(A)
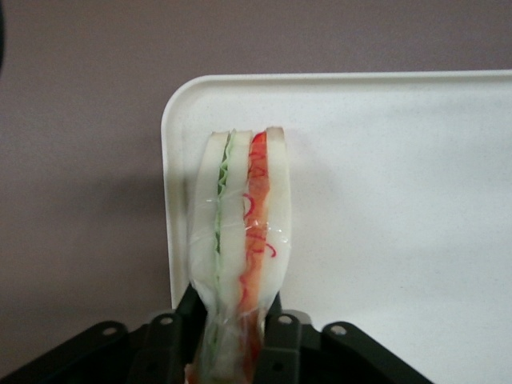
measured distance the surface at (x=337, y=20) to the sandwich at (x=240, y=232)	147 mm.
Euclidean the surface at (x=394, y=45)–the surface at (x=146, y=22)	157 mm.
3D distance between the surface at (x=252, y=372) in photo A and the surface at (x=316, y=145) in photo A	136 mm.
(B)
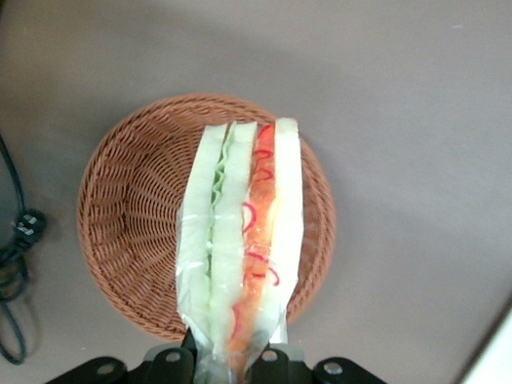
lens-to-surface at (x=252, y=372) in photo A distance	122 mm.
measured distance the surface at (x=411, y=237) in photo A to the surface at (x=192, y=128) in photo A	163 mm.
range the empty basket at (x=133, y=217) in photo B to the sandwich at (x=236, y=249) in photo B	370 mm.
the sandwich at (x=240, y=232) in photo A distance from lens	137 mm.
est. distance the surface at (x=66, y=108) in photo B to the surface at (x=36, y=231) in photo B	159 mm.
